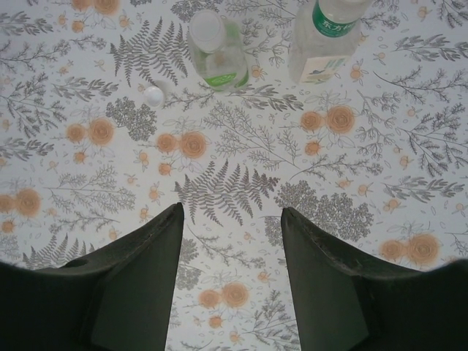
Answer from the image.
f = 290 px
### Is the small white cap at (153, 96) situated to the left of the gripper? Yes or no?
yes

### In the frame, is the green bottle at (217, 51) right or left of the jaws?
left

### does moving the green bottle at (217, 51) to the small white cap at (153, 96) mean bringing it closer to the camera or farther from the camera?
farther

